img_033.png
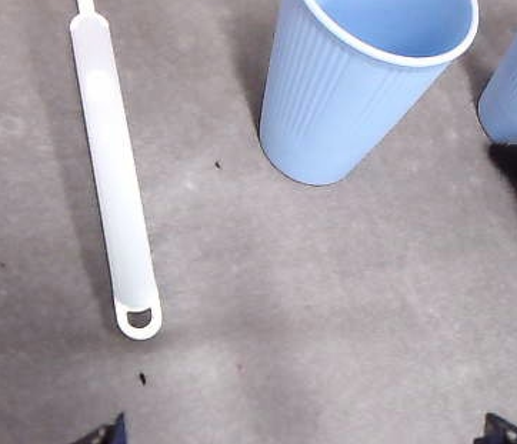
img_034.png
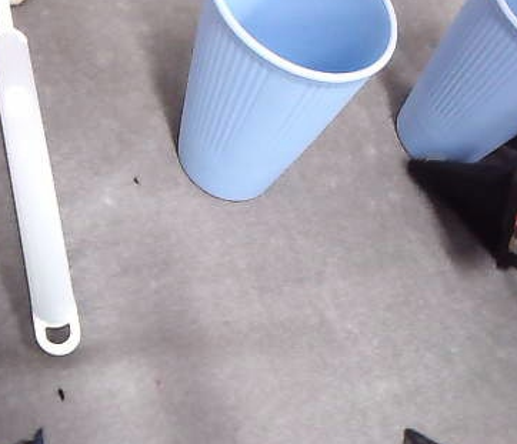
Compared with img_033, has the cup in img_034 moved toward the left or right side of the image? Left
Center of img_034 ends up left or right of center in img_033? Right
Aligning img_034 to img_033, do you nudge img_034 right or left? Right
